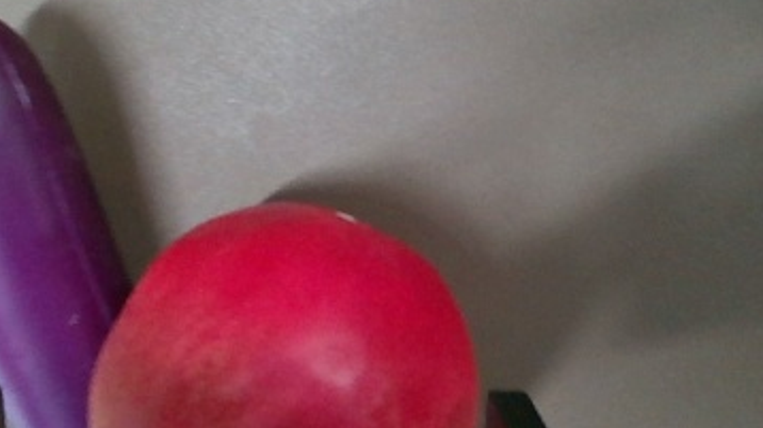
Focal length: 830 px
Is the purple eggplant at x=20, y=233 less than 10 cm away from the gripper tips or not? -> Yep.
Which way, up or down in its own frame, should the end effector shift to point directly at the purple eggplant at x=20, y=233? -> Move up.
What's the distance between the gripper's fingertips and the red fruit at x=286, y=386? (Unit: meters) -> I'd put it at 0.023 m.
